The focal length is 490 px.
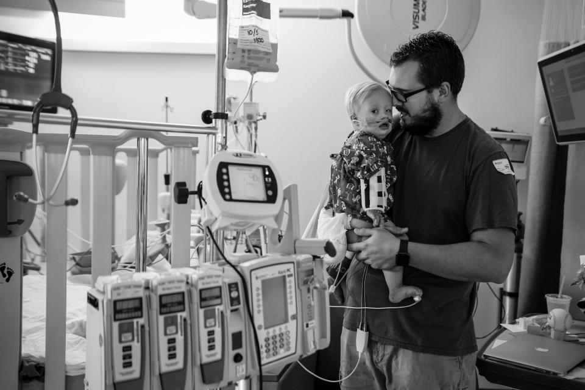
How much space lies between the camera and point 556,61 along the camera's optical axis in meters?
2.21

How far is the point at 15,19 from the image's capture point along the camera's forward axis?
3504 mm

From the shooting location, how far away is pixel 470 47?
326cm

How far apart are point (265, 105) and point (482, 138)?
6.98ft

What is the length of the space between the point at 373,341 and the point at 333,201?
19.2 inches

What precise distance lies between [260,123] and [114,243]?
4.43 feet

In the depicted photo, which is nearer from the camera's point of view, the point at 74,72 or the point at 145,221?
the point at 145,221

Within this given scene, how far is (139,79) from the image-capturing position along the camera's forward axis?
138 inches

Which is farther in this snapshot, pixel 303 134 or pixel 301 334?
pixel 303 134

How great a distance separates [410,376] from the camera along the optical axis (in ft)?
4.84

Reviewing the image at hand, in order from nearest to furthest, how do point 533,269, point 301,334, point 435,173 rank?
point 301,334
point 435,173
point 533,269

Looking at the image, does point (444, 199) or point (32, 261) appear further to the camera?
point (32, 261)

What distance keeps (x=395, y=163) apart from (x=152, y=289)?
93 centimetres

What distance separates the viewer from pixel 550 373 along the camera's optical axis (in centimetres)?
167

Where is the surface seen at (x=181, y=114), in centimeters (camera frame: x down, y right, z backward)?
(-58, -79, -349)

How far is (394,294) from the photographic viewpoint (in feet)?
4.93

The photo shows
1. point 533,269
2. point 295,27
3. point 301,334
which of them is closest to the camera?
point 301,334

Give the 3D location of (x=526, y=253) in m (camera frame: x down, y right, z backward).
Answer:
(0.33, 1.30, -2.71)

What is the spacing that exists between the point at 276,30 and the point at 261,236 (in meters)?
1.15

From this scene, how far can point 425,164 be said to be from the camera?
154cm

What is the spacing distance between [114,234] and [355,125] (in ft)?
7.56

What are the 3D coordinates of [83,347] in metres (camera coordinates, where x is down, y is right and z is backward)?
(0.53, -0.73, -1.71)

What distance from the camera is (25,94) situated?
5.68ft
